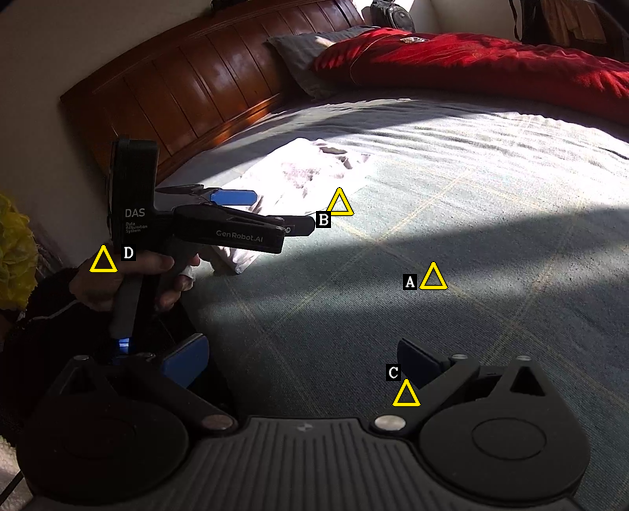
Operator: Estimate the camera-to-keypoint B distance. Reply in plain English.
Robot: It's about 37.2 centimetres away.
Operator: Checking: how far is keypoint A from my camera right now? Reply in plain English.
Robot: The camera is 23.4 centimetres from keypoint A.
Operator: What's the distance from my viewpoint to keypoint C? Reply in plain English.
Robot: Approximately 17.5 centimetres.
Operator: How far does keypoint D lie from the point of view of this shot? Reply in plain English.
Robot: It's about 19.8 centimetres away.
